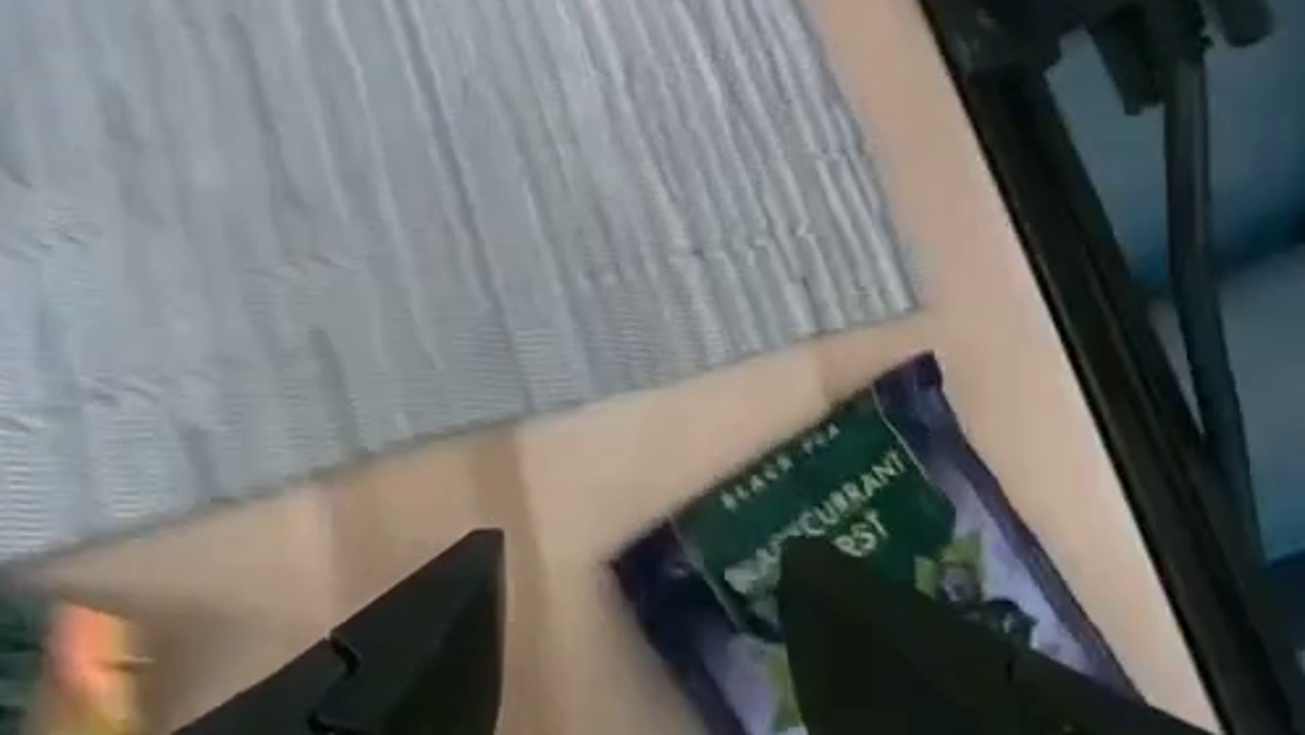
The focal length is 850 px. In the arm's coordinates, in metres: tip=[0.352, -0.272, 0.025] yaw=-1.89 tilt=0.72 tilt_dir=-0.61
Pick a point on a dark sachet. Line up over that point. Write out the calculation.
Dark sachet: pixel (878, 484)
Going straight down, the gripper lands at: (636, 592)
Offset right in the picture ≈ 0.040 m
Offset up in the picture ≈ 0.017 m
Picture right, in the arm's axes = (cos(yaw), sin(yaw)) = (cos(-1.89), sin(-1.89)) = (-0.314, -0.949)
Picture up, in the arm's axes = (-sin(yaw), cos(yaw)) = (0.949, -0.314)
Move = offset right · picture right + offset up · picture up = 0.040 · (-0.314, -0.949) + 0.017 · (0.949, -0.314) = (0.004, -0.043) m
Goal = tip + move = (0.352, -0.272) + (0.004, -0.043) = (0.356, -0.315) m
Length of the move = √(0.004² + (-0.043)²) = 0.043 m
Already lined up (within 0.02 m)? 0.043 ≥ 0.02, so no
